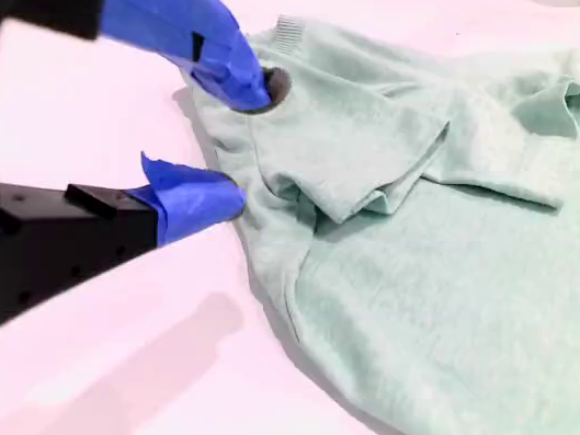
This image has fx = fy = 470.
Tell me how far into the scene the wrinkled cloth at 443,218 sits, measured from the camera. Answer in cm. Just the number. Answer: 14.9
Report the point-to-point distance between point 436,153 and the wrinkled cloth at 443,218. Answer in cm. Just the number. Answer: 3.4
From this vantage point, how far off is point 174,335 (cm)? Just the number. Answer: 13.3
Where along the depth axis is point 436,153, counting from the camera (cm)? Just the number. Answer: 17.0
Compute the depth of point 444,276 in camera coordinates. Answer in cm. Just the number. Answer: 13.2
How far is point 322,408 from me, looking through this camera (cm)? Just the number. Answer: 11.7
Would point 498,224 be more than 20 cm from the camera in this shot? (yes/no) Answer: No.
